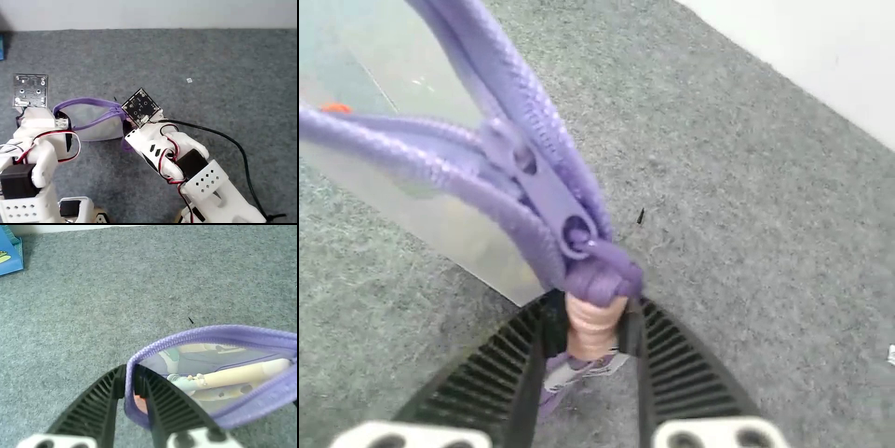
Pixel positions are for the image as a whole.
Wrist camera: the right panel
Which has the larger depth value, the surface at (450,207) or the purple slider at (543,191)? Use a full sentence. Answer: Out of the surface at (450,207) and the purple slider at (543,191), the one further from the camera is the surface at (450,207).
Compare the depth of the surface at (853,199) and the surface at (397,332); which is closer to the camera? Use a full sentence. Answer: For the surface at (853,199) versus the surface at (397,332), closer to the camera is the surface at (397,332).
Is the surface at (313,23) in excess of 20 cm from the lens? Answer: Yes.
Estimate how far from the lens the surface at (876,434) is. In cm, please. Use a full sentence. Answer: Measured from the camera, the surface at (876,434) is 26.1 cm away.
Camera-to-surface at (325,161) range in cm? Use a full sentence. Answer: The distance between the lens and the surface at (325,161) is 28.8 cm.
